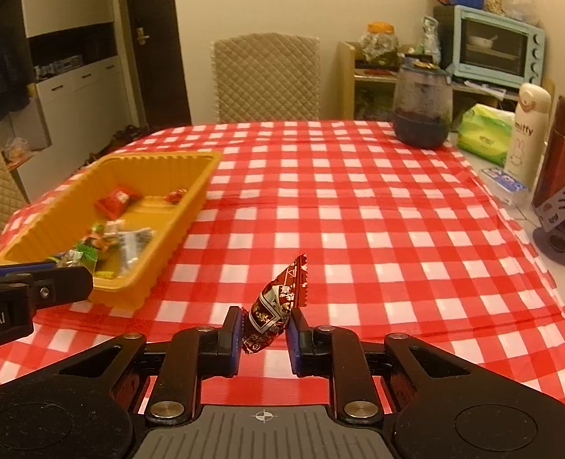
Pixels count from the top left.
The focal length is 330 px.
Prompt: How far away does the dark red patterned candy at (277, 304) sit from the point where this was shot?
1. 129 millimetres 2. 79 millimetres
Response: 1.

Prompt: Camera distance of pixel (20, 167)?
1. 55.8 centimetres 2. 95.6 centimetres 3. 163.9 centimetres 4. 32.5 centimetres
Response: 3.

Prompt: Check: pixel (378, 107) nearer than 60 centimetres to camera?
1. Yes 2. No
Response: 2.

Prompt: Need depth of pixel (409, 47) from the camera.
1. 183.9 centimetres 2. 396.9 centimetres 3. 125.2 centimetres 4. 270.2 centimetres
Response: 3.

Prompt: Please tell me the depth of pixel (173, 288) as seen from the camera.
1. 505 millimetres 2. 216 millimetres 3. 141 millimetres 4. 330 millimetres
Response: 4.

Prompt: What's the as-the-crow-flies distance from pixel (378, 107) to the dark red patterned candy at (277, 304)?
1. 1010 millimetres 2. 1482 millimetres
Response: 2.

